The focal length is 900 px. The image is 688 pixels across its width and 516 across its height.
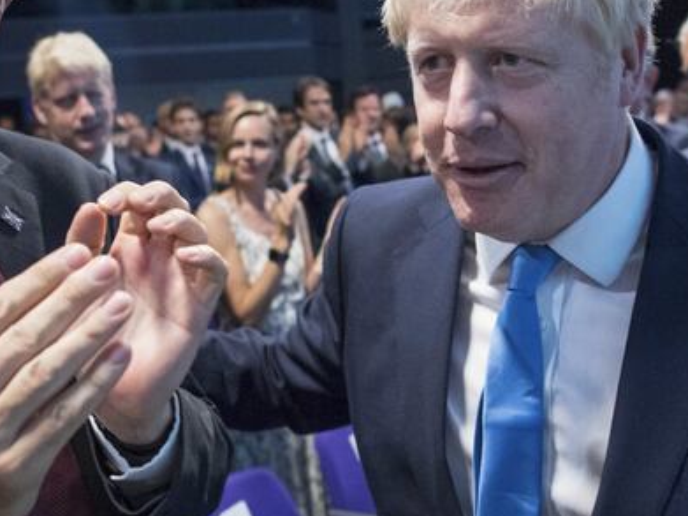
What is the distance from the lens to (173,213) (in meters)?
0.97

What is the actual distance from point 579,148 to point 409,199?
36cm

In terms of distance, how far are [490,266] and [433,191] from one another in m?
0.18

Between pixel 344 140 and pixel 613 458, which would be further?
pixel 344 140

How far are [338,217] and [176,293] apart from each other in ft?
1.74

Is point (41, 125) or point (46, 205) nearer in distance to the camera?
point (46, 205)

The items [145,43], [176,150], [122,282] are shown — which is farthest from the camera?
[145,43]

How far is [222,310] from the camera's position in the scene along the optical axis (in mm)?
3367

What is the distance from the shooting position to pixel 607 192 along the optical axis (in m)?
1.19

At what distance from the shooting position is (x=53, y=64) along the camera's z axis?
10.7ft

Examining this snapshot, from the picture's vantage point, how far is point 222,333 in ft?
4.97

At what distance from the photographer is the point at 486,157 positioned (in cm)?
110

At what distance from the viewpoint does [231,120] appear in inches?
142

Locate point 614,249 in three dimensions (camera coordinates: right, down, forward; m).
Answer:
(0.35, -0.01, 1.20)

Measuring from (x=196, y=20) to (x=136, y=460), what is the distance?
574 inches

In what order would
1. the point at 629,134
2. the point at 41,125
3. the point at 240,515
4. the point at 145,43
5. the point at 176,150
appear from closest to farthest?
the point at 629,134 → the point at 240,515 → the point at 41,125 → the point at 176,150 → the point at 145,43

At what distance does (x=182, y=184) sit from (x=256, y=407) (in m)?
3.26

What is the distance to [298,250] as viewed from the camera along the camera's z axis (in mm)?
3618

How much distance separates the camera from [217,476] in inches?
45.0

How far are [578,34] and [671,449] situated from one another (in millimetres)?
489

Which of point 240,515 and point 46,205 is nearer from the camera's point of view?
point 46,205

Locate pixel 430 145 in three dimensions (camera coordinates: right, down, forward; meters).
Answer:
(0.11, -0.14, 1.14)

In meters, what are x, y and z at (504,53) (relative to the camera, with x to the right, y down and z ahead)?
(0.19, -0.24, 1.06)
